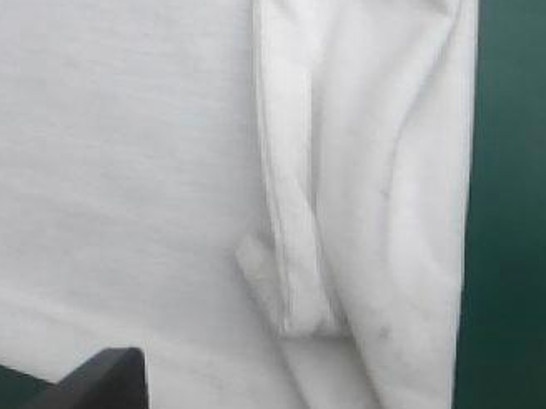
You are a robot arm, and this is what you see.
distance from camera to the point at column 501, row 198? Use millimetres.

Looks like 206 mm.

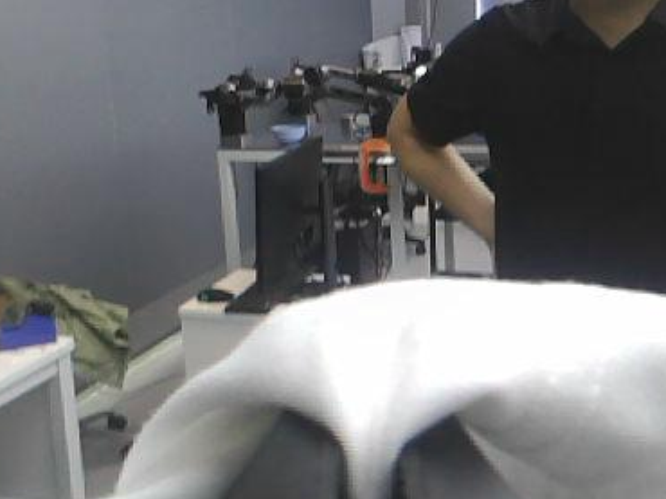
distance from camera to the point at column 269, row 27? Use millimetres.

Looks like 4628 mm.

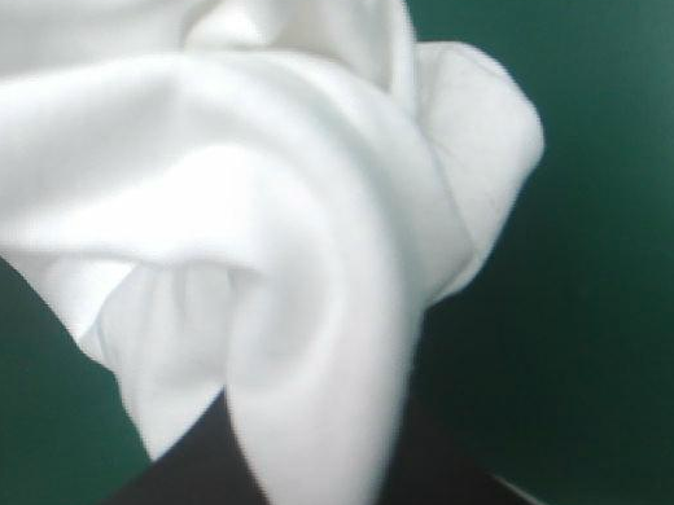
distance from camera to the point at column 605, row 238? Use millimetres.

Looks like 136 mm.

